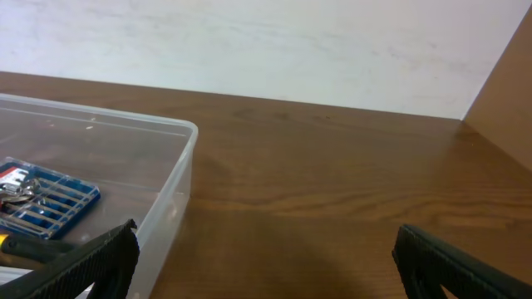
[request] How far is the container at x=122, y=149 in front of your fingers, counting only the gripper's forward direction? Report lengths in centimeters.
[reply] 20.4
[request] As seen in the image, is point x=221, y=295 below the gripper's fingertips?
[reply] yes
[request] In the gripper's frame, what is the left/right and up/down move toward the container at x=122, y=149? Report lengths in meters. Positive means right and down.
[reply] (-0.162, 0.057)
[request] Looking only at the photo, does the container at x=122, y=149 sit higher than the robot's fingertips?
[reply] yes
